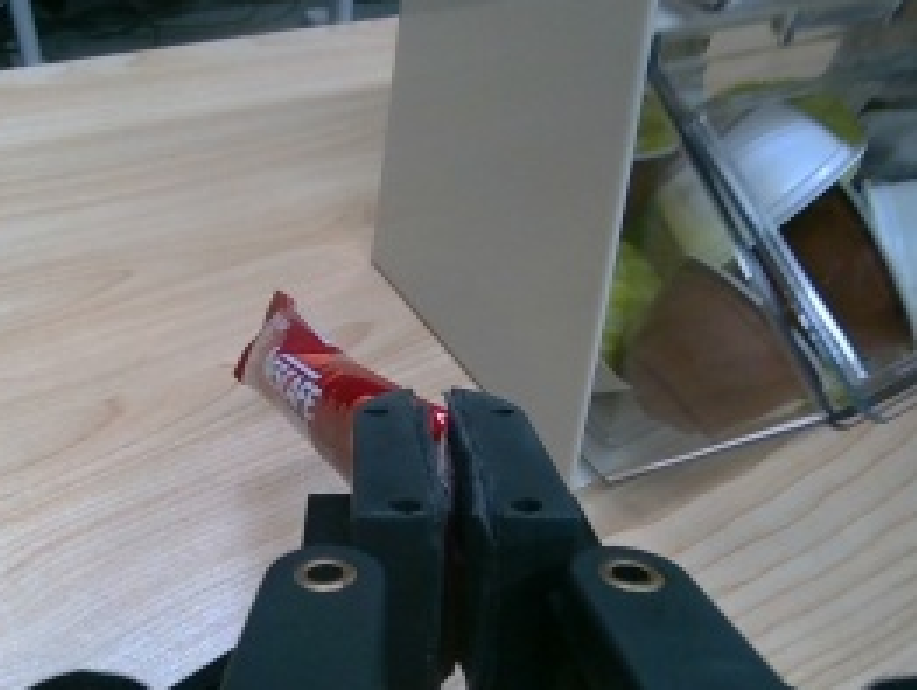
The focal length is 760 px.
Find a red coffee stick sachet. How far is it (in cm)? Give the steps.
Location: (299, 369)
Opposite edges: (288, 414), (340, 352)
Size in the image = sqrt((340 - 288)**2 + (414 - 352)**2) = 81 px
Actual size ~ 1.7 cm
Depth = focal length * actual size / size in the image = 760 * 1.7 / 81 = 16.0 cm
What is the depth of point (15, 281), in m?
0.273
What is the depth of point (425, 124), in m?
0.240
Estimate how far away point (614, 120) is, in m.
0.172
